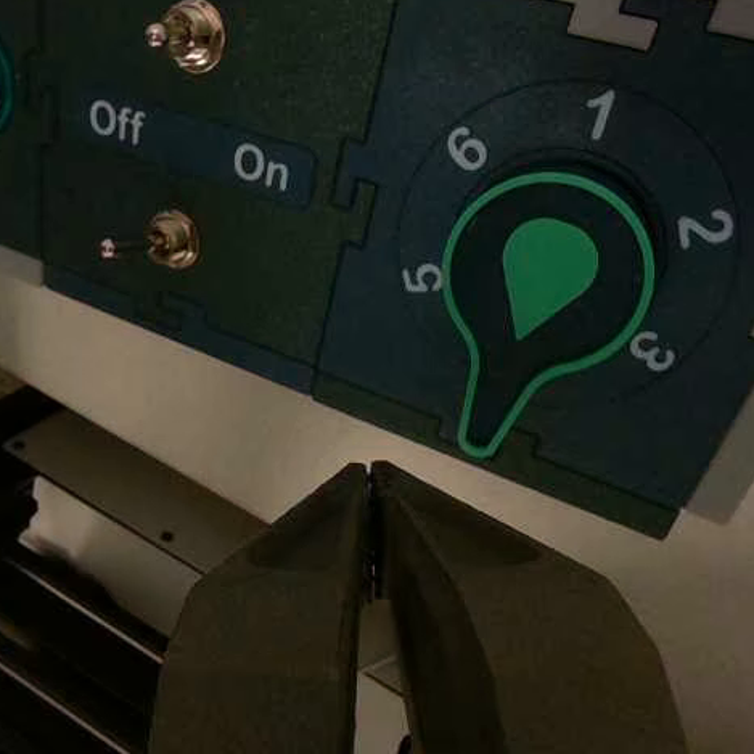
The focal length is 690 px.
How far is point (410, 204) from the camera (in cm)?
16.2
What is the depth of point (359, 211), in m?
0.169
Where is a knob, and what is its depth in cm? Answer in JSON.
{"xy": [549, 278], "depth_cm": 13.6}
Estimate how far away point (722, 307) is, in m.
0.144
